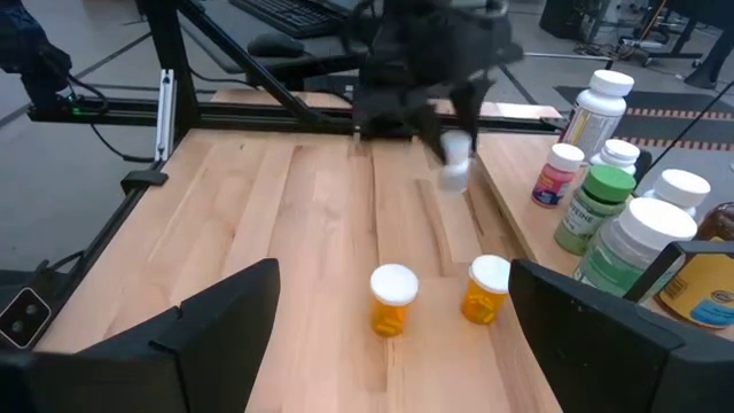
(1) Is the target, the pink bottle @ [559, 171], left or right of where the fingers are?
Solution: right
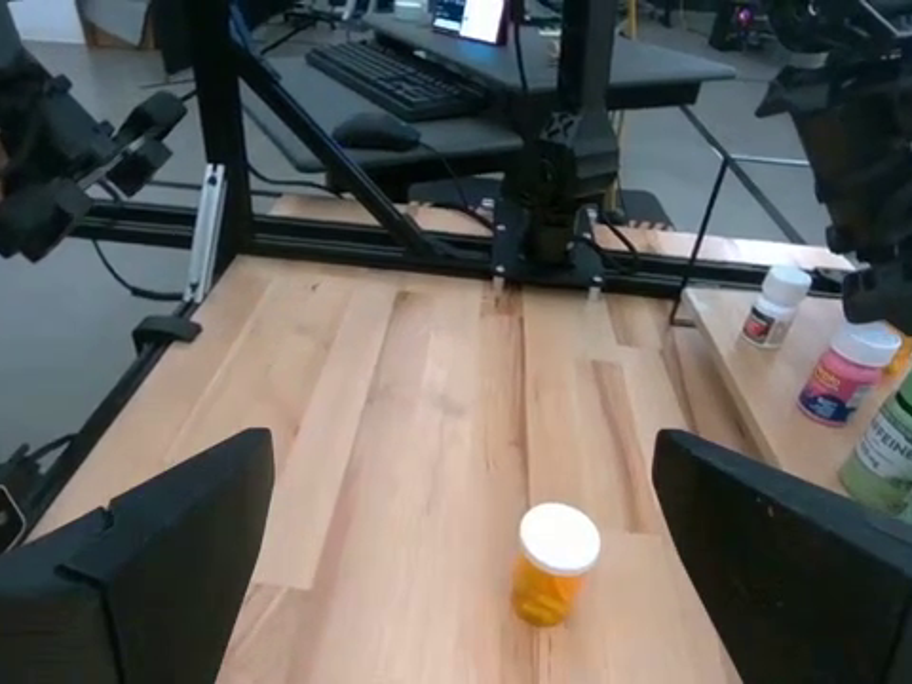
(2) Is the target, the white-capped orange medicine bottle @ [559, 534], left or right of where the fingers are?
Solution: right
